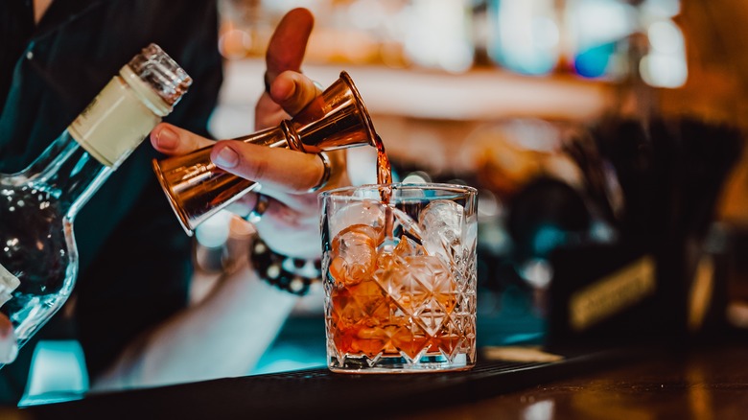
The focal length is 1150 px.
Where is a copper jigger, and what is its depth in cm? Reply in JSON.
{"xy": [293, 133], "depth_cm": 61.3}
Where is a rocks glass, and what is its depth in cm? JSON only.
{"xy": [400, 277], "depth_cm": 57.6}
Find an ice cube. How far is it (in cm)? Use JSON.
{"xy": [443, 229], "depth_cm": 59.0}
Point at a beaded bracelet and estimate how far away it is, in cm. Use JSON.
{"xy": [284, 268], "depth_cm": 79.7}
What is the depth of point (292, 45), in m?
0.693
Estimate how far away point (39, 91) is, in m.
0.774
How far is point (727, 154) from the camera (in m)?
0.966
